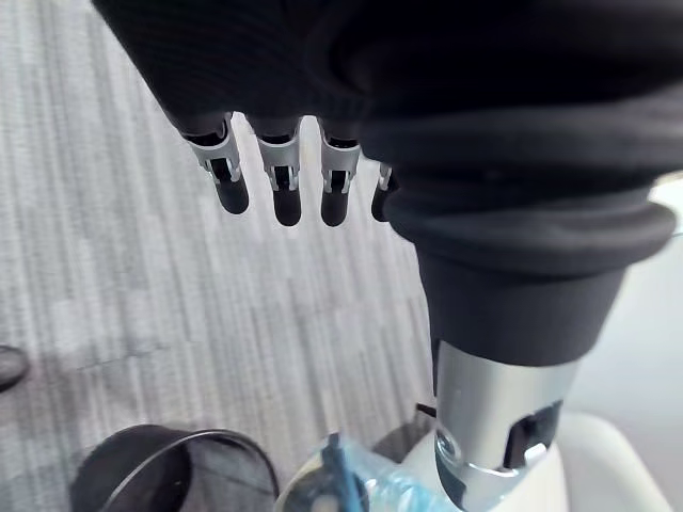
In this image, the depth of the point at (290, 320) is roughly 0.752 metres.
Along the camera's viewing axis, the point at (195, 363) is 0.587 metres out.
The distance from the camera to the point at (47, 466) is 0.433 metres.
From the point at (195, 363) to the point at (290, 320) it is 0.223 metres.
Of the point at (261, 136) and the point at (378, 373), nearest the camera position is the point at (261, 136).
